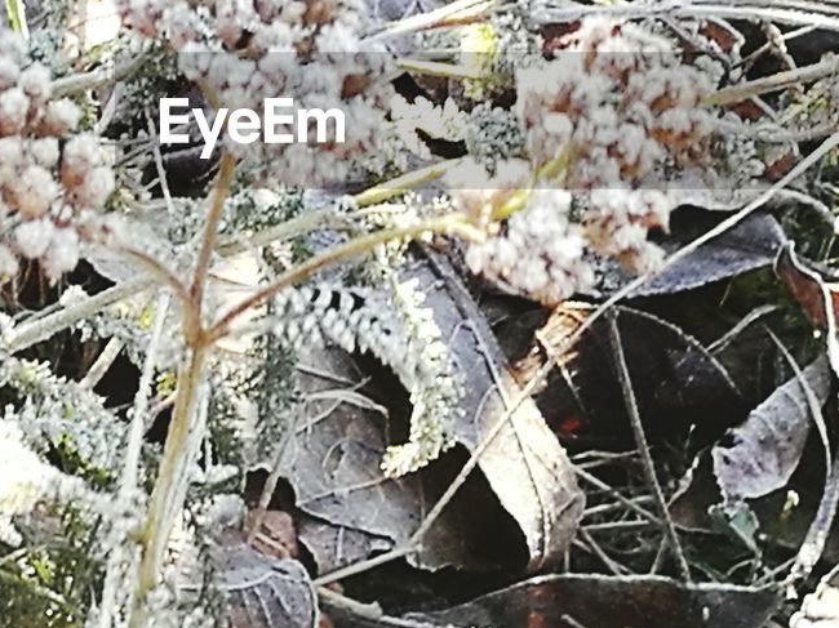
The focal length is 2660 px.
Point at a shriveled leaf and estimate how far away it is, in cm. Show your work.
Location: (627, 615)
Endpoints: (433, 615), (763, 622)
Span in the image = √((763 - 433)² + (622 - 615)²) = 330 px
Real span ≈ 4.4 cm
Depth = focal length × real span / span in the image = 2660 × 4.4 / 330 = 35.5 cm
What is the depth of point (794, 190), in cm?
39.1
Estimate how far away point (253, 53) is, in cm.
27.8
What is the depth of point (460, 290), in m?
0.384
